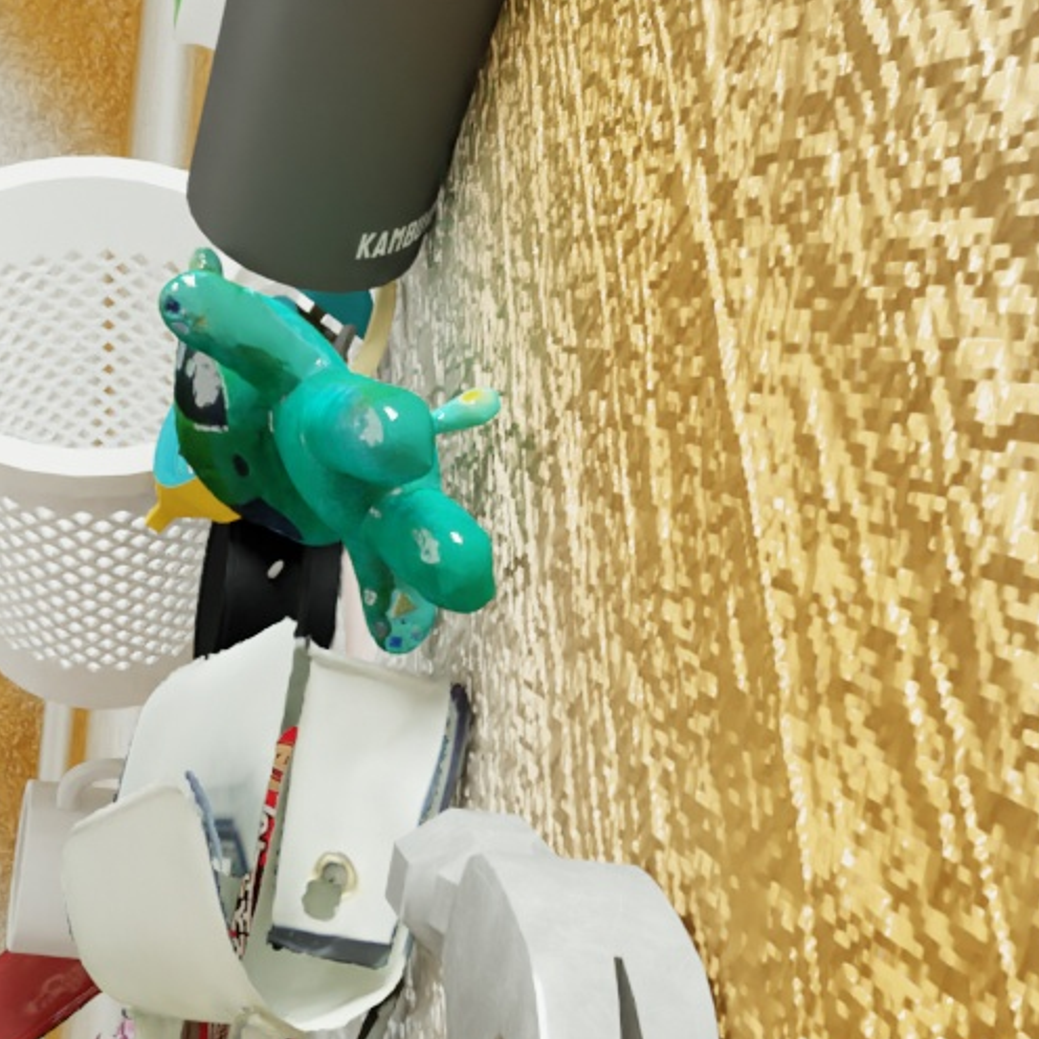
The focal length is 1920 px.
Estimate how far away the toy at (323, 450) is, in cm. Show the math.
Edge pixels: (201, 248), (489, 600)
True size ≈ 13.3 cm
Apparent size = √((489 - 201)² + (600 - 248)²) = 455 px
Depth = focal length × true size / apparent size = 1920 × 13.3 / 455 = 56.1 cm
